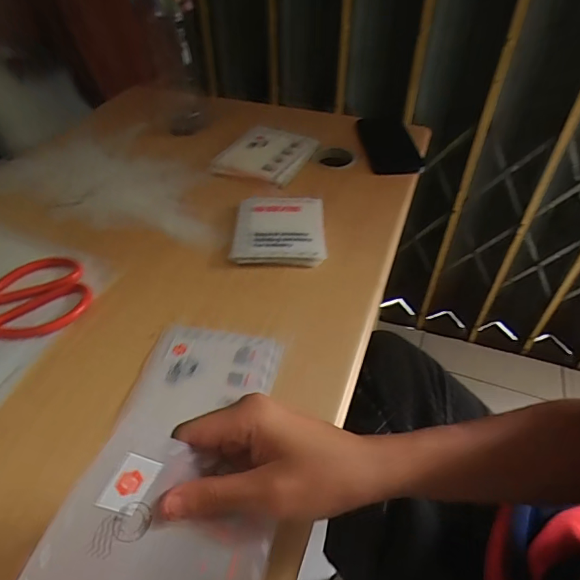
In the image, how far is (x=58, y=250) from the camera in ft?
1.65

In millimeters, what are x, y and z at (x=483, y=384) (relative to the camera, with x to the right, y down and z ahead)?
(566, 275, 1268)

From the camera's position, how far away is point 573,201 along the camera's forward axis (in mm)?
977

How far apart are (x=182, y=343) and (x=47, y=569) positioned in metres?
0.23

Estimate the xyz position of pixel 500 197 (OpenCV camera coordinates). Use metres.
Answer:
(0.500, -0.219, 1.030)

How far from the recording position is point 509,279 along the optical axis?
1.18 meters

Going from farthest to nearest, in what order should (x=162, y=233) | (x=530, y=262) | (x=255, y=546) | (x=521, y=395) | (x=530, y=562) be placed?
(x=521, y=395)
(x=530, y=262)
(x=162, y=233)
(x=530, y=562)
(x=255, y=546)

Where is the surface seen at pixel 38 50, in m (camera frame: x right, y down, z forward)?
(-0.485, -0.463, 0.839)

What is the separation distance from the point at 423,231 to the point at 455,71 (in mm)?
382

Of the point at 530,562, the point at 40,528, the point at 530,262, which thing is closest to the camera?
the point at 40,528

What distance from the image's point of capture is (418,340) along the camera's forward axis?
1.36 meters

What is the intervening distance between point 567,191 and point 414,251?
15.50 inches

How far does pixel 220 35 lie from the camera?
1000 mm

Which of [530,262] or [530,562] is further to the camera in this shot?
[530,262]

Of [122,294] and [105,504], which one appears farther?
[122,294]

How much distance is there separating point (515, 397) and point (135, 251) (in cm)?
116.1

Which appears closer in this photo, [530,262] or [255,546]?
[255,546]

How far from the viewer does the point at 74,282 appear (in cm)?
45.4

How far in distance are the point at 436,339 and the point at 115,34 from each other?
3.775 ft

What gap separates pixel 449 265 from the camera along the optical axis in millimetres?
1199

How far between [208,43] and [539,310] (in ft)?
3.77

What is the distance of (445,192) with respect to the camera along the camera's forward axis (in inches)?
42.53

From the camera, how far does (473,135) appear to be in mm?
956
